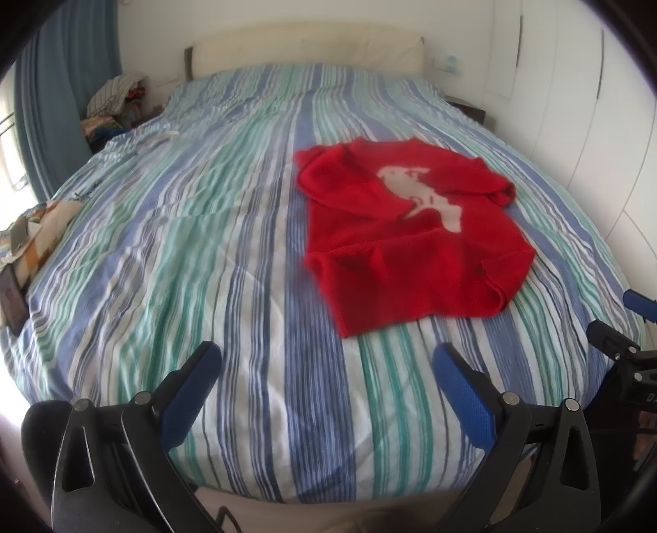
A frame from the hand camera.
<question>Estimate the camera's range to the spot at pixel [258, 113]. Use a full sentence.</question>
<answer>The spot at pixel [258, 113] is at a depth of 0.798 m.</answer>
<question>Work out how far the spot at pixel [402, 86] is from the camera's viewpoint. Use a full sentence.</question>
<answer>The z-distance from the camera to the spot at pixel [402, 86] is 1.138 m.</answer>
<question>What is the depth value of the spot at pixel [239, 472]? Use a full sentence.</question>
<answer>Relative to the camera, the spot at pixel [239, 472] sits at a depth of 0.141 m.</answer>
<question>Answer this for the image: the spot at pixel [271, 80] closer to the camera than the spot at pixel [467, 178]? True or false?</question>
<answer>False.</answer>
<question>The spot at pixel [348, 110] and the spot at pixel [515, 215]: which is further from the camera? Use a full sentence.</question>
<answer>Between the spot at pixel [348, 110] and the spot at pixel [515, 215], the more distant from the lens is the spot at pixel [348, 110].</answer>
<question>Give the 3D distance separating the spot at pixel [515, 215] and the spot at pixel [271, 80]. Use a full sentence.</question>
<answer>Between the spot at pixel [515, 215] and the spot at pixel [271, 80], the distance is 1.444 m.</answer>
